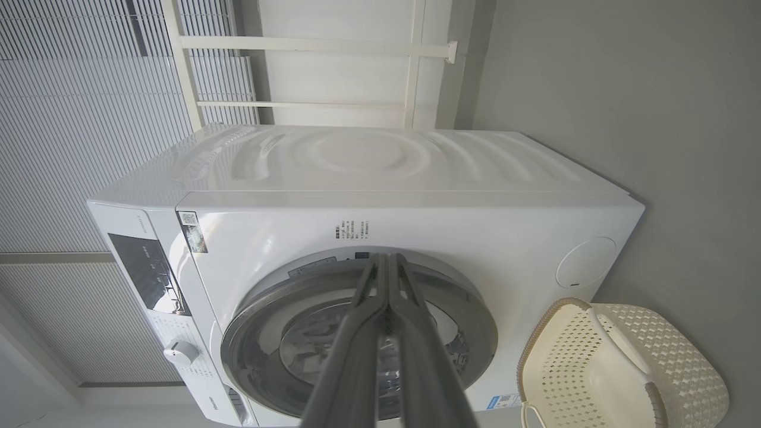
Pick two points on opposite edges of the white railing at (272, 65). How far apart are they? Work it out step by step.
Actual size: about 88.2 cm
Edges: (176, 65), (418, 65)
Apparent size = 418 - 176 = 242 px
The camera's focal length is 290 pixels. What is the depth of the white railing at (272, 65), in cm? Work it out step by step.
Depth = focal length * actual size / apparent size = 290 * 88.2 / 242 = 105.7 cm
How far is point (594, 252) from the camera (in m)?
0.469
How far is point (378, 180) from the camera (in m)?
0.474
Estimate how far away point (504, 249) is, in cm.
45.1
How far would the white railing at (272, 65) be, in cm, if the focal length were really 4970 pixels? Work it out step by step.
Depth = focal length * actual size / apparent size = 4970 * 88.2 / 242 = 1811.4 cm
